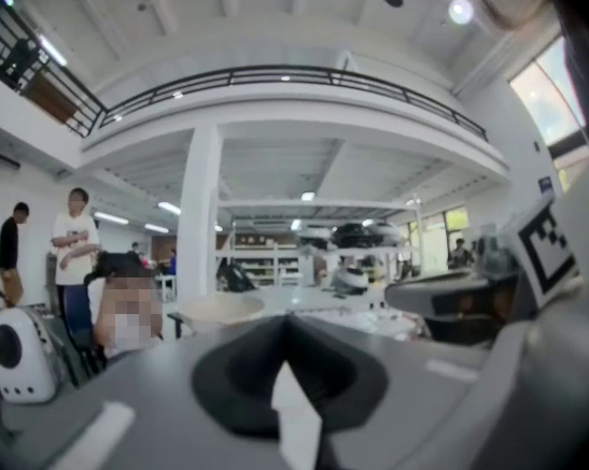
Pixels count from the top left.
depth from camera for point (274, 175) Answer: 284 cm.
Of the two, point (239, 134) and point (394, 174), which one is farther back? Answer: Point (394, 174).
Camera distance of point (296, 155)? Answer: 225 cm.
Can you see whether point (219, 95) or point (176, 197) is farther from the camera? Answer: Point (176, 197).
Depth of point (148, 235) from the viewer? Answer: 463 cm.
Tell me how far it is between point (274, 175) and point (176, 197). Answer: 253 cm.
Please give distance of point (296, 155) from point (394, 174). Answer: 196 cm.
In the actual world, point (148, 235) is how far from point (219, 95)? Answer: 593 cm.
